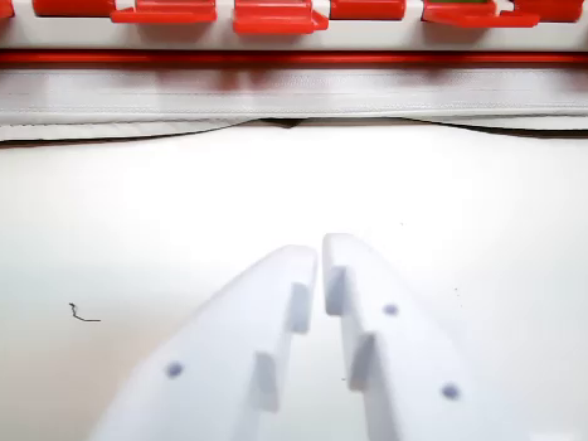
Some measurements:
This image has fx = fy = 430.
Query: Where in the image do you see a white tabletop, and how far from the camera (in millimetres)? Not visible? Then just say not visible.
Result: <57, 219>, 156 millimetres
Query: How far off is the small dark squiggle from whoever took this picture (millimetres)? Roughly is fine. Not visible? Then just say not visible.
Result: 154 millimetres or so.
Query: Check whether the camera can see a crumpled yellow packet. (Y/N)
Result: N
